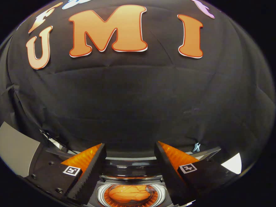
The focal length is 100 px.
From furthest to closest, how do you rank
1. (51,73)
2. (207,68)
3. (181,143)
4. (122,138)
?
(181,143), (122,138), (207,68), (51,73)

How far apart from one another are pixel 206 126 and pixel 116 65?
98.1cm

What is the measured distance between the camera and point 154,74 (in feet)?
1.585

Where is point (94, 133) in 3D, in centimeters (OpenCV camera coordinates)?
(-33.1, 26.4, 68.2)

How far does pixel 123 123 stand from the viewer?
0.644 metres

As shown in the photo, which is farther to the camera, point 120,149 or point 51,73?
point 120,149

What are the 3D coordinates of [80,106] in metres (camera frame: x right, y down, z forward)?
(-0.349, 0.020, 0.542)

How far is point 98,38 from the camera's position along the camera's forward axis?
13.29 inches

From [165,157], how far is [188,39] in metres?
0.595

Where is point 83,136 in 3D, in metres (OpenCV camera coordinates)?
(-0.455, 0.320, 0.704)

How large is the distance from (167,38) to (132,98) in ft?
1.385

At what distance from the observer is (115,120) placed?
0.623m

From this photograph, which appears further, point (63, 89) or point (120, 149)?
point (120, 149)

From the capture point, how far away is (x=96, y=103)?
540mm

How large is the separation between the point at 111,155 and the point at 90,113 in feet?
1.855

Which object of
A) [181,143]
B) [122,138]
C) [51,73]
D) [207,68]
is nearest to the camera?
[51,73]

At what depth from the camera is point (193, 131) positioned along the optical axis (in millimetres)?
806

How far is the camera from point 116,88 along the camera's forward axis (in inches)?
19.92

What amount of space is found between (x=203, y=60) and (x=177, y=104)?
374 mm

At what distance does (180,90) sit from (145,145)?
24.22 inches

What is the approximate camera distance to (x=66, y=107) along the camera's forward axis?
53.9 centimetres

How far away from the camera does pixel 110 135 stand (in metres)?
0.703

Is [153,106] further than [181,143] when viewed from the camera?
No
